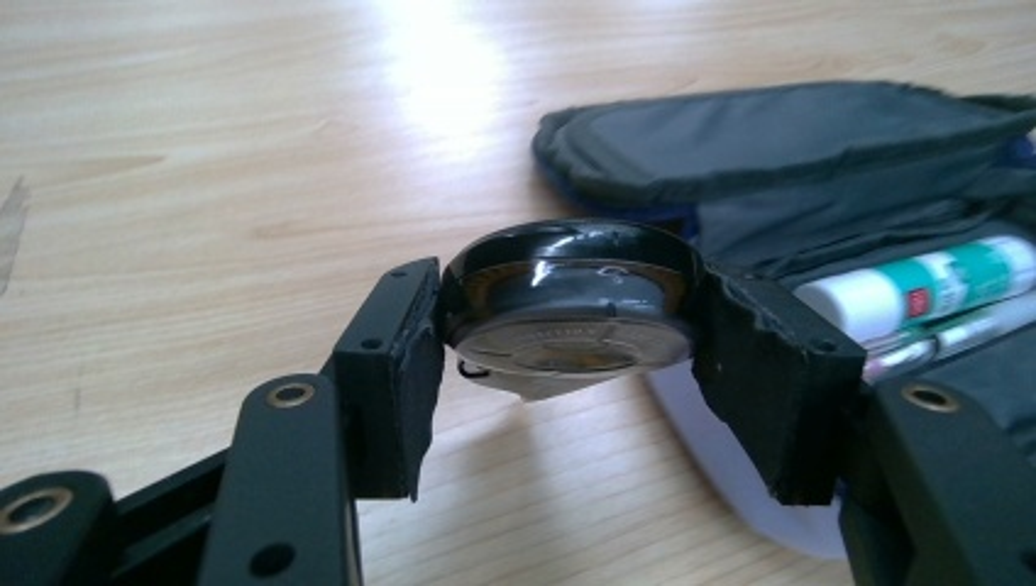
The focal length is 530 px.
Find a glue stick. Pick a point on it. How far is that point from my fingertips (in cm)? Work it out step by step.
Where the fingertips would meet: pixel (565, 302), depth ≈ 11.2 cm
Glue stick: pixel (929, 286), depth ≈ 18.8 cm
Forward = object depth - fingertip depth = 18.8 - 11.2 = 7.6 cm
Right of the fingertips ≈ 13.7 cm
Down from the fingertips ≈ -0.4 cm
Straight-line distance = √(forward² + right² + down²) = √(7.6² + 13.7² + (-0.4)²) = 15.7 cm
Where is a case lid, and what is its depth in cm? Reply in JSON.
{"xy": [783, 140], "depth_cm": 21.0}
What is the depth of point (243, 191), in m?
0.22
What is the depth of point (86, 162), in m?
0.22
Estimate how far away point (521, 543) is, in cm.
15.6
